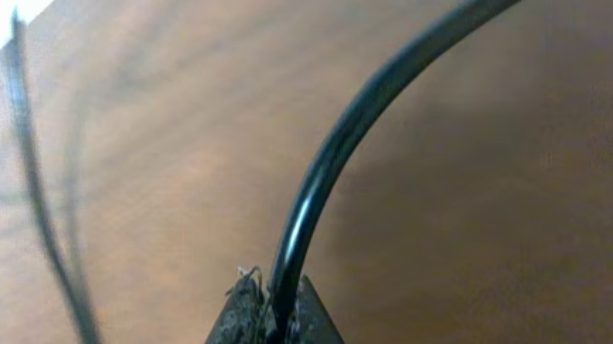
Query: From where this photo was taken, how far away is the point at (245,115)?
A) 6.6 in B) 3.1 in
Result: A)
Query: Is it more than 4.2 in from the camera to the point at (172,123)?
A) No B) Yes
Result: B)
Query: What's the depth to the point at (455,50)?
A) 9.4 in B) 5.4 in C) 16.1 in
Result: B)
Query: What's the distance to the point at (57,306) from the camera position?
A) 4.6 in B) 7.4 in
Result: B)
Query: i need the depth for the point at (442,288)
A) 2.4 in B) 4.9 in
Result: B)
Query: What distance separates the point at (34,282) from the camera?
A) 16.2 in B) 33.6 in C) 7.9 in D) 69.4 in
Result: C)
